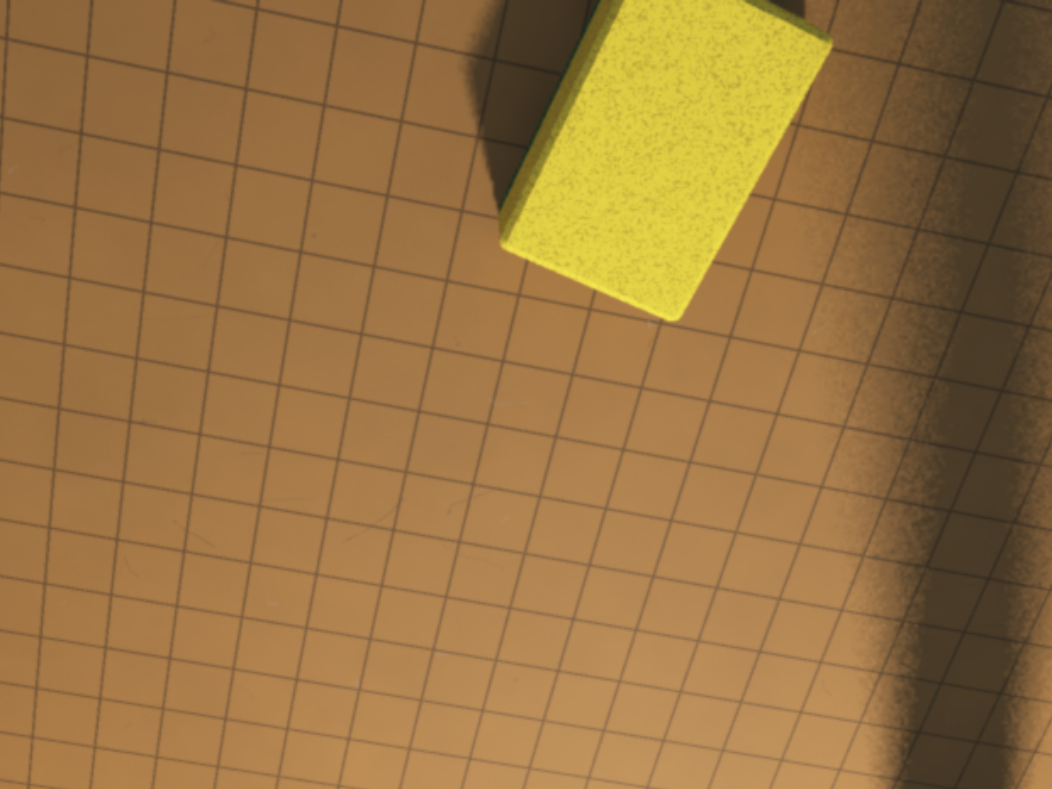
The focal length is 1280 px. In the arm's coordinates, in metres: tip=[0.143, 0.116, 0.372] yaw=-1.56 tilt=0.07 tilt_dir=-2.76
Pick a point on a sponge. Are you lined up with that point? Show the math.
Sponge: at (657, 143)
Where the gripper would land: (462, 23)
Error right in the picture: about 0.056 m
Error up in the picture: about -0.025 m
Picture right, in the arm's axes = (cos(yaw), sin(yaw)) = (cos(-1.56), sin(-1.56)) = (0.011, -1.000)
Picture up, in the arm's axes = (-sin(yaw), cos(yaw)) = (1.000, 0.011)
Move = error right * picture right + error up * picture up = 0.056 * (0.011, -1.000) + (-0.025) * (1.000, 0.011) = (-0.024, -0.056) m
Goal = tip + move = (0.143, 0.116) + (-0.024, -0.056) = (0.119, 0.060) m
Distance to move = sqrt((-0.024)^2 + (-0.056)^2) = 0.061 m
Lined up (within 0.02 m)? 0.061 >= 0.02, so no
